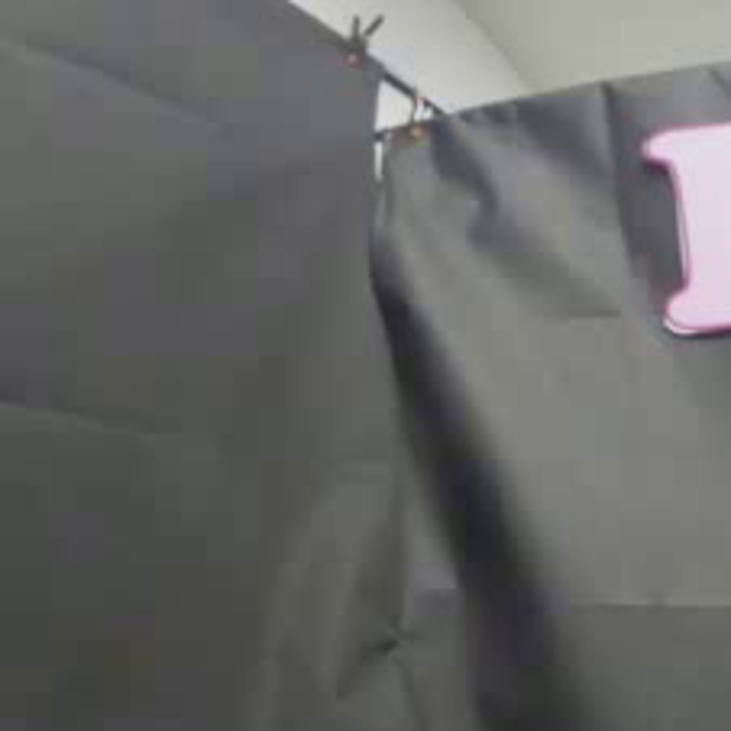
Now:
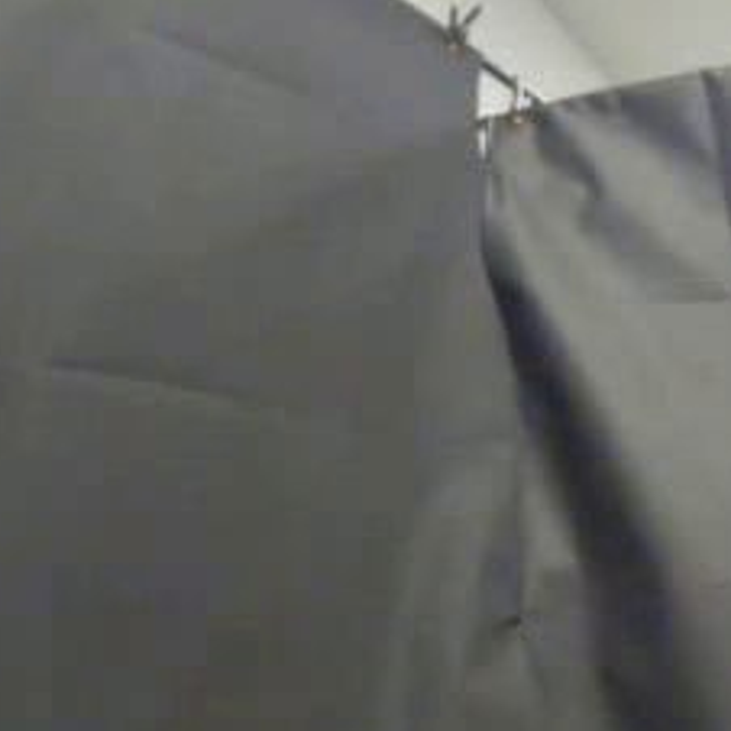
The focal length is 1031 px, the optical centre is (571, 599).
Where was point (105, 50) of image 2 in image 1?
out of view
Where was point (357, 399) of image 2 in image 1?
[230, 418]
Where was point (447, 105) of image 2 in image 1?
[343, 117]
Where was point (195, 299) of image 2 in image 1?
[63, 317]
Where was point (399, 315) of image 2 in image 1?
[279, 332]
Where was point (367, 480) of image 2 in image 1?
[238, 500]
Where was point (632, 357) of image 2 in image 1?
[518, 374]
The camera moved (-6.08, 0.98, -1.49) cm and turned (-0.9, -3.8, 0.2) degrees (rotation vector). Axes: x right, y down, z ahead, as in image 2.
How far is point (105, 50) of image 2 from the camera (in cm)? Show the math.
Match in image 1: out of view, so can't triangulate
Depth ≈ 75.4 cm
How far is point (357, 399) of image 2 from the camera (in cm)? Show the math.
Match in image 1: (230, 418)
Lens distortion: too large to triangulate
Depth ≈ 104.8 cm
